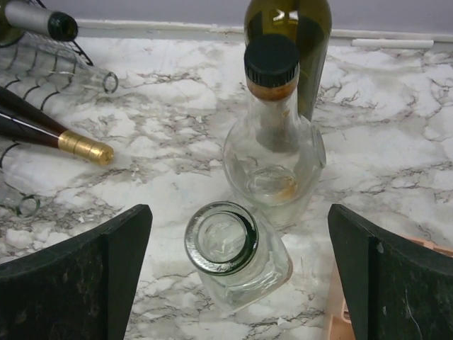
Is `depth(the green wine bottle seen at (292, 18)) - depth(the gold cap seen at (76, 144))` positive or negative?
negative
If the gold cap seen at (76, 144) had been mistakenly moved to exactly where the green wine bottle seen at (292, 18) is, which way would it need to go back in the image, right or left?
left
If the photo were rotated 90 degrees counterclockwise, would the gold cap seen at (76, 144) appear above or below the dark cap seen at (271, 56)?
below
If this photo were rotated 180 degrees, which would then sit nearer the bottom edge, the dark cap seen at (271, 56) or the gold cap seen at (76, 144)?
the dark cap
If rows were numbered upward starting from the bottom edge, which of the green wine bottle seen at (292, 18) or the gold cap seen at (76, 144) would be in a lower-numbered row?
the gold cap
